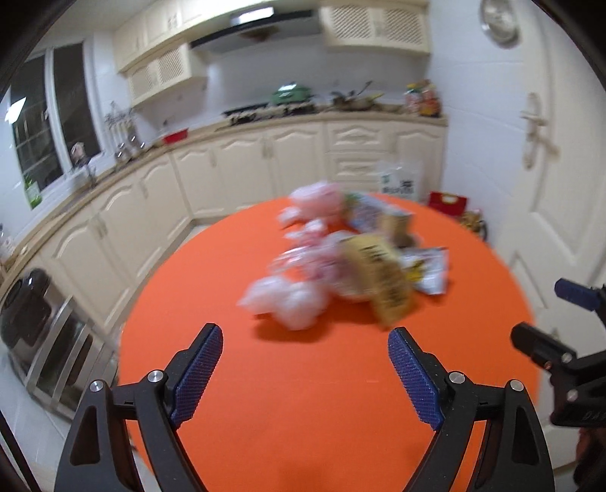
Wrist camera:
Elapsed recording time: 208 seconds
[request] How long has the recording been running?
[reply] 208 seconds
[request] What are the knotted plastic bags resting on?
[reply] The orange table
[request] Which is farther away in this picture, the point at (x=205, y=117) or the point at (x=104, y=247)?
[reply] The point at (x=205, y=117)
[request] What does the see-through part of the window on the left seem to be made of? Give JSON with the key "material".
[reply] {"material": "glass"}
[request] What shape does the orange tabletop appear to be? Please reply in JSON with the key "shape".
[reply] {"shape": "round"}
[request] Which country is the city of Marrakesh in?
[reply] Marrakesh is in Morocco.
